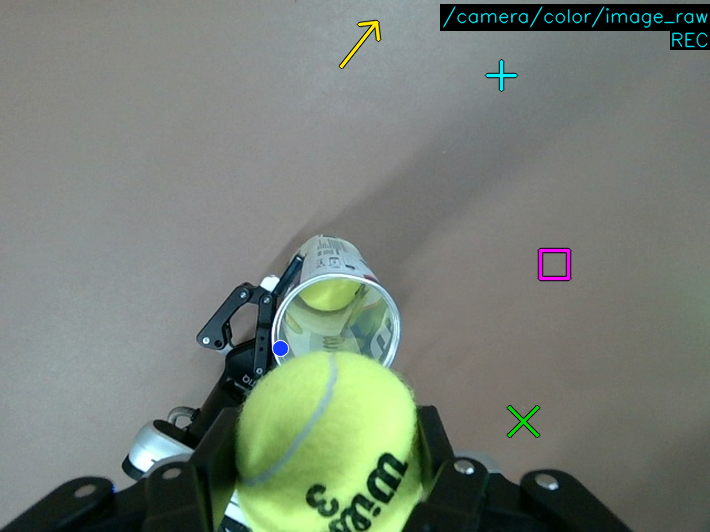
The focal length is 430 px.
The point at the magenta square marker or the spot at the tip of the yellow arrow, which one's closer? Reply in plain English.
The spot at the tip of the yellow arrow, I think.

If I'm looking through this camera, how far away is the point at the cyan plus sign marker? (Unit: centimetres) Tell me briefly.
Approximately 42.6 centimetres.

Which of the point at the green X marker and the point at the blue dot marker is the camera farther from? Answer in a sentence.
The point at the green X marker, it's more distant.

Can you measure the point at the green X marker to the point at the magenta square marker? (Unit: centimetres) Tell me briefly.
Best guess: 19.3 centimetres.

